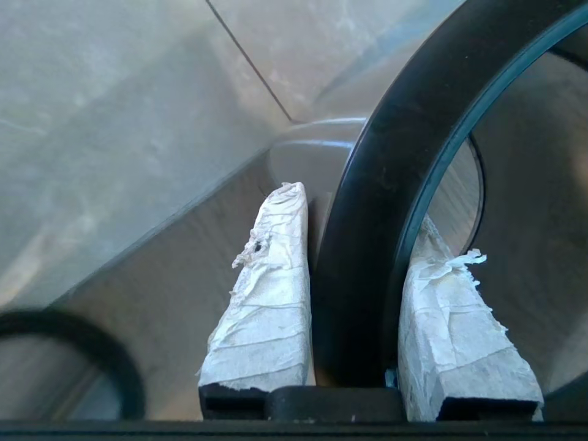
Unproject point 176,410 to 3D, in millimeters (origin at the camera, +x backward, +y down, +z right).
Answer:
(-482, 230, -142)

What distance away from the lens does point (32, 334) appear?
0.45m

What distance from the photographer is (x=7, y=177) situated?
44.2 centimetres

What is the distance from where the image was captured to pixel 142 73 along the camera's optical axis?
0.46 metres

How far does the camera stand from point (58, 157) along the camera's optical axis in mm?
449

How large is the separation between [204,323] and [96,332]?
0.398ft

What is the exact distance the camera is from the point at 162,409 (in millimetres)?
479

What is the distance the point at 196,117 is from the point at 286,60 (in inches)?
5.14

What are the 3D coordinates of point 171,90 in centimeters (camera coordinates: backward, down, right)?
(-47.0, -15.2, -14.3)

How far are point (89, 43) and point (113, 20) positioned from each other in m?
0.04

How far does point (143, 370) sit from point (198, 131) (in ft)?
0.95

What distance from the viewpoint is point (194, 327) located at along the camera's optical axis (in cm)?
48.7

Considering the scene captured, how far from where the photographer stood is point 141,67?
46.4 cm

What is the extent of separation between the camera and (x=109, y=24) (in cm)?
45.8

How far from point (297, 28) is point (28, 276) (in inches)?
16.77

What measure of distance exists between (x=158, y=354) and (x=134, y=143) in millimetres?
250

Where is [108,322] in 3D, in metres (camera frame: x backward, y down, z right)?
(-0.470, 0.119, -0.216)

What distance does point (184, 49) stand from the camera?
47.0 centimetres
